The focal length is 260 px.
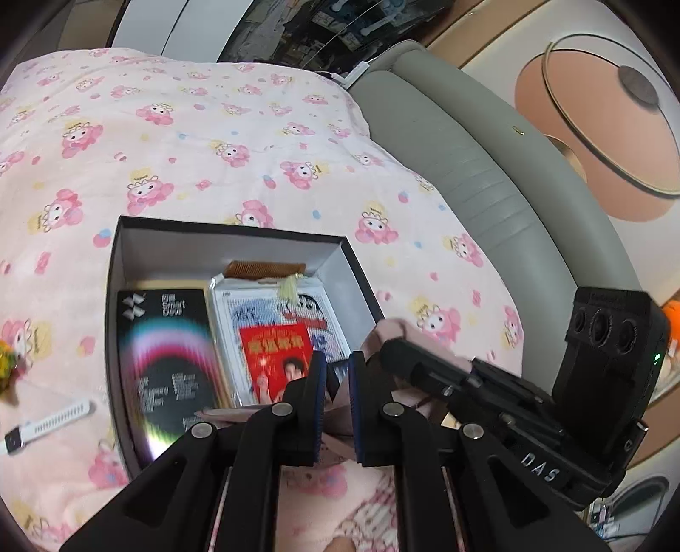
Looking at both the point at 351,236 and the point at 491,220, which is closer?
the point at 351,236

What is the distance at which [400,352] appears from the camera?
125 mm

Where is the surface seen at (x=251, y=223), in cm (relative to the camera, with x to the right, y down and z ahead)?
(-14.6, -11.3, 42.8)

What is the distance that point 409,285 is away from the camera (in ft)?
1.55

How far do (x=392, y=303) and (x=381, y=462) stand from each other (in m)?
0.40

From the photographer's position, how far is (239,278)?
0.34 m

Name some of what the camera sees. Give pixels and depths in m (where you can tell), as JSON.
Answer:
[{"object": "brown comb", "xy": [264, 268], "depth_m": 0.360}, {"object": "pink patterned quilt", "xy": [191, 140], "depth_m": 0.435}, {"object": "white watch strap", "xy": [47, 425]}, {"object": "pouch", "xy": [395, 333]}, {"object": "white cartoon packet", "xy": [272, 306]}, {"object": "black printed carton", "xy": [170, 361]}]

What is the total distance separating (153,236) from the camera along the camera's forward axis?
0.26 metres

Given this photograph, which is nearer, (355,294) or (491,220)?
(355,294)

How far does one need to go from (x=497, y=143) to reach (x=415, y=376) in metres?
0.88

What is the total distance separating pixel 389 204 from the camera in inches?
21.88

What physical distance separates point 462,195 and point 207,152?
0.69 m

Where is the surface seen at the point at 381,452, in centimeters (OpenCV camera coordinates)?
(1.3, 4.8, 6.5)

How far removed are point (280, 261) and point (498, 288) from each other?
1.580ft

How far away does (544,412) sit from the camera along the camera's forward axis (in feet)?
0.28

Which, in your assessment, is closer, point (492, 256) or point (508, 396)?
point (508, 396)

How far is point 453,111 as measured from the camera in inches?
29.07

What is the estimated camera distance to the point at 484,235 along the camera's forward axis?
25.40 inches
